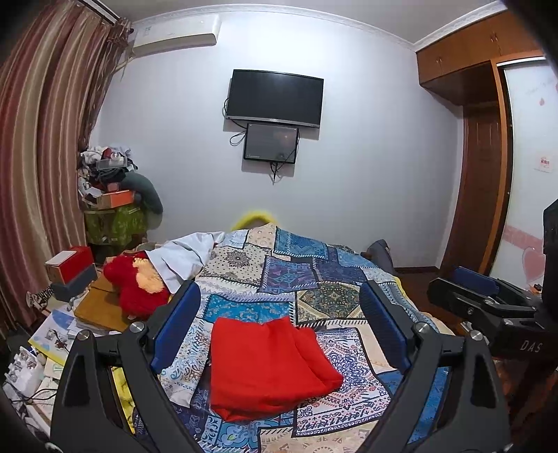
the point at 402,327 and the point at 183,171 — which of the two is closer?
the point at 402,327

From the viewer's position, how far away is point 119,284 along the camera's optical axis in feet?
1.70

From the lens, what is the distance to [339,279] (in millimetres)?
751

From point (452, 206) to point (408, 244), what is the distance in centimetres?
81.8

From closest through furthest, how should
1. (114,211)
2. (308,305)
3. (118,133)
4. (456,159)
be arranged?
1. (308,305)
2. (114,211)
3. (118,133)
4. (456,159)

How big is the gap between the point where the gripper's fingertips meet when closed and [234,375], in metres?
0.33

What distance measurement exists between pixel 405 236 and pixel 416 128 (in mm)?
1127

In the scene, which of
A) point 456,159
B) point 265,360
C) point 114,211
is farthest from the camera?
point 456,159

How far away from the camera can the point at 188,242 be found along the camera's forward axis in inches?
36.90

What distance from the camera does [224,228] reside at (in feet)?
5.92

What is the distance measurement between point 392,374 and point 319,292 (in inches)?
14.21

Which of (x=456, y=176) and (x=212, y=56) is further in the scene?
(x=456, y=176)

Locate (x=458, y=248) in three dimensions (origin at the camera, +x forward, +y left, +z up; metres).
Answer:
(1.782, -2.032, -0.268)

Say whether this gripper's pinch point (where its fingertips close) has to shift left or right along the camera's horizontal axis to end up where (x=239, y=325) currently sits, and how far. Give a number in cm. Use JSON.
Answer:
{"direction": "left", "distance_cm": 9.5}

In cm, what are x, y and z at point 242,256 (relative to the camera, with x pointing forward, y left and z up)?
(87.3, 15.1, -13.4)

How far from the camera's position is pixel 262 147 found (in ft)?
5.16

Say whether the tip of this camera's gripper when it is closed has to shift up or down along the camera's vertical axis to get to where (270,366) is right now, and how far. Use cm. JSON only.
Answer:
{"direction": "down", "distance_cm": 24.9}

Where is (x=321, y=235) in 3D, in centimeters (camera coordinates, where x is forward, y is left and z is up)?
(188.2, -38.0, -9.2)

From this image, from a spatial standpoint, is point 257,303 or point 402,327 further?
point 257,303

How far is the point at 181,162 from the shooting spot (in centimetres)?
161.9

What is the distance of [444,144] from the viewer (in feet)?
5.68

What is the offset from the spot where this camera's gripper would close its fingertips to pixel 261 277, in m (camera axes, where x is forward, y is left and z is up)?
(0.659, 0.065, -0.166)

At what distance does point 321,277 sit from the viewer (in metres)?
0.75

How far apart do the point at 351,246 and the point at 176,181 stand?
1689 mm

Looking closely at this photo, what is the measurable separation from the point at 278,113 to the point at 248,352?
1599mm

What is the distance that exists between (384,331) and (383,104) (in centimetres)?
213.4

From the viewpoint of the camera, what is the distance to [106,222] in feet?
3.99
